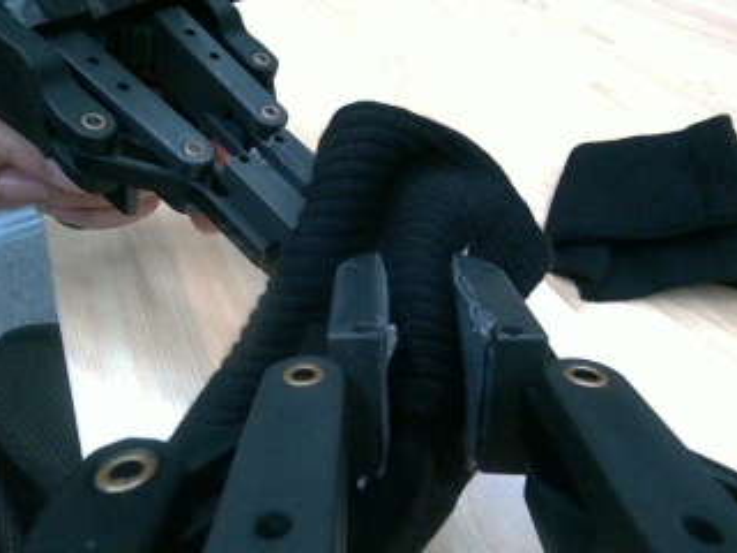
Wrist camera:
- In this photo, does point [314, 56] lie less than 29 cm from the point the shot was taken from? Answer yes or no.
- No.
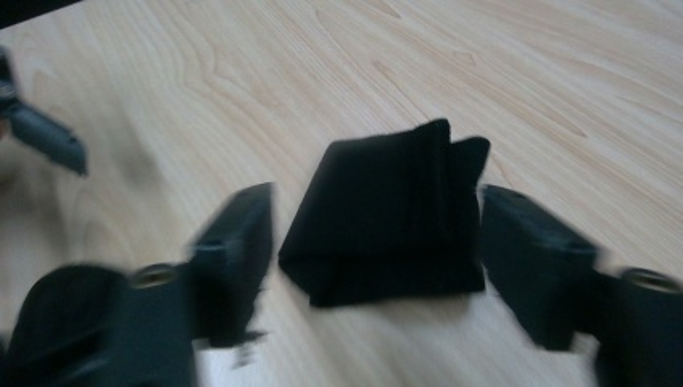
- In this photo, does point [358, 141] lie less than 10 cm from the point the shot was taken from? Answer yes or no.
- No.
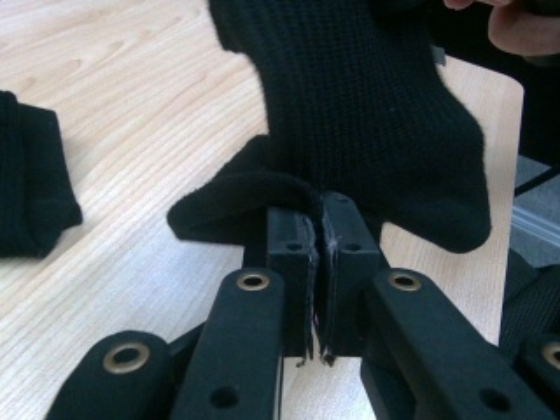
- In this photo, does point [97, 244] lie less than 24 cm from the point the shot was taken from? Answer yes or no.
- Yes.
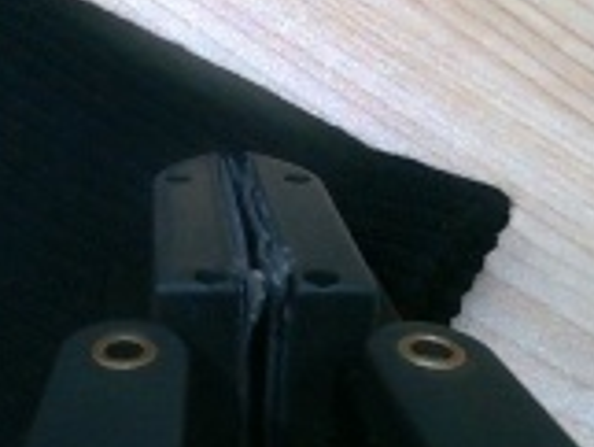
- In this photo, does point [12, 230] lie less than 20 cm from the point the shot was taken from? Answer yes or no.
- Yes.
